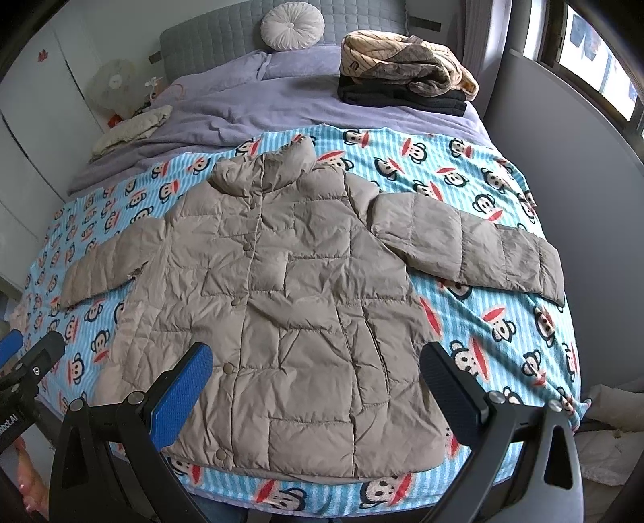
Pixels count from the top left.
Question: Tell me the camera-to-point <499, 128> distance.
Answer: approximately 92 cm

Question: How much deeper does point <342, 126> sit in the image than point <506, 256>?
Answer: approximately 22 cm

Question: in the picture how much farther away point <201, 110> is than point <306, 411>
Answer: approximately 51 cm

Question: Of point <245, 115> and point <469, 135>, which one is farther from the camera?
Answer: point <245, 115>

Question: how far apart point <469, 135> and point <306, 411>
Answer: approximately 78 cm

